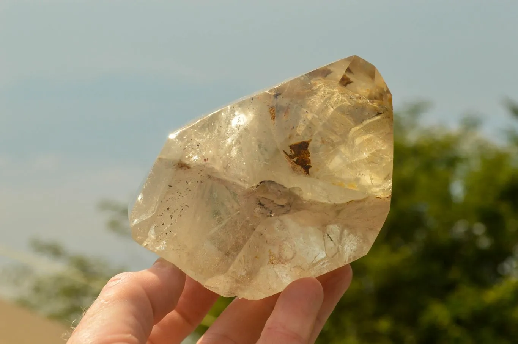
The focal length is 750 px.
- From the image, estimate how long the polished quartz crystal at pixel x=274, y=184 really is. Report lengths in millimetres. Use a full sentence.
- The overall length of the polished quartz crystal at pixel x=274, y=184 works out to 100mm.
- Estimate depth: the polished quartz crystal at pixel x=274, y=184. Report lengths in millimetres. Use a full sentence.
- The polished quartz crystal at pixel x=274, y=184 sits 273mm from the camera.
